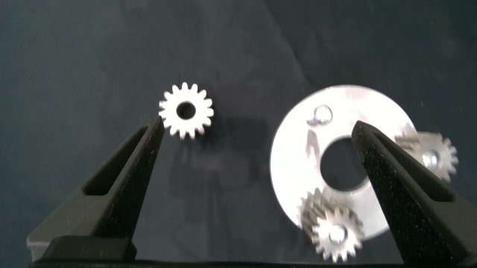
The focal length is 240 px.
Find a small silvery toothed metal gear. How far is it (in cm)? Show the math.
Location: (332, 225)
Endpoints: (316, 249), (343, 205)
Span in pixels = √((343 − 316)² + (249 − 205)²) = 52 px
Real span ≈ 4.4 cm
Distance from the camera = focal length × real span ÷ span in pixels = 240 × 4.4 ÷ 52 = 20.3 cm
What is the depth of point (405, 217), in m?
0.08
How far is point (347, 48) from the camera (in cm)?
21.9
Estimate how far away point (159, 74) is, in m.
0.21
